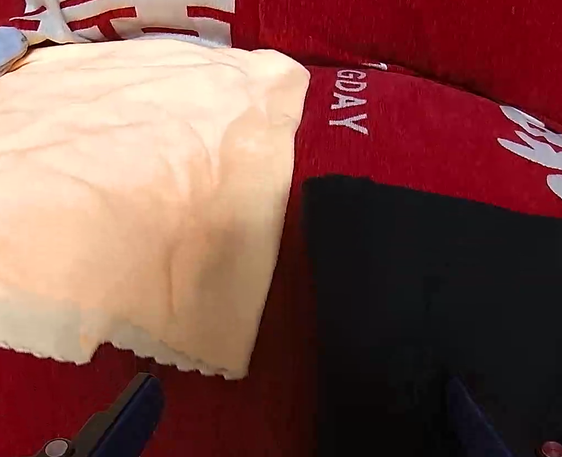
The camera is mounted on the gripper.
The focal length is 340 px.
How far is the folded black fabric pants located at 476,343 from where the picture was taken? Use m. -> That's 0.110 m.
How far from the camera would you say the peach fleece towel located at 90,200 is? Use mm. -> Approximately 212 mm.
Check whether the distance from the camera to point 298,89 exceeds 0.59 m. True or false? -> False
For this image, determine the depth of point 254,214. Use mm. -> I'd estimate 213 mm.
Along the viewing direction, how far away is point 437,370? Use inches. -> About 4.1 in.
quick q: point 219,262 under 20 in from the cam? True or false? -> True
